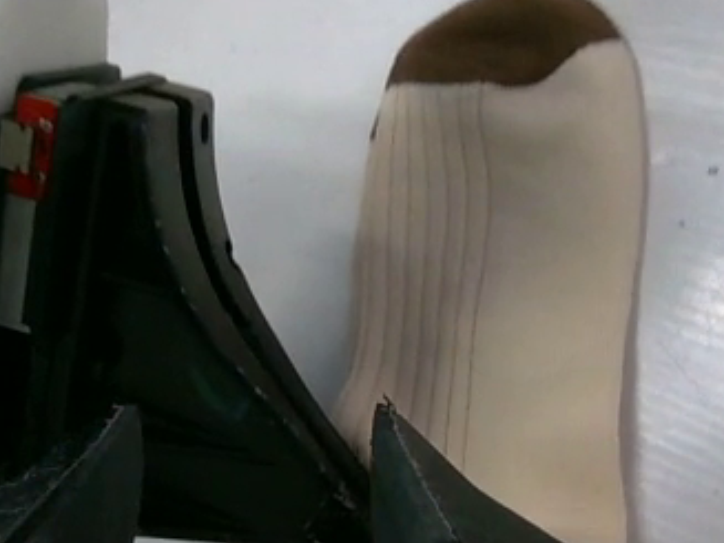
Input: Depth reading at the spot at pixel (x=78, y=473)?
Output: 107 mm.
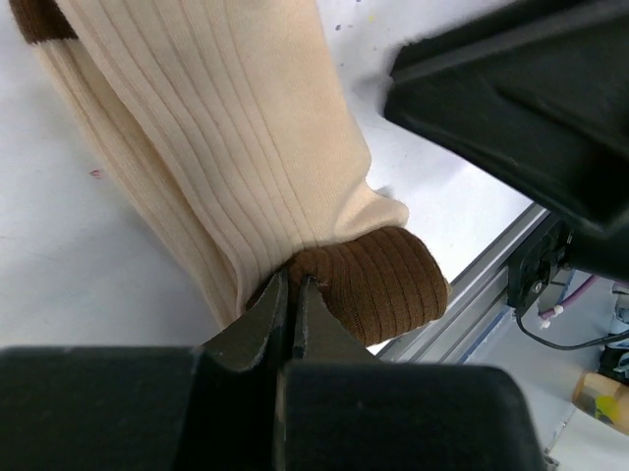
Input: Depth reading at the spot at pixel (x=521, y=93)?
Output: 114 mm.
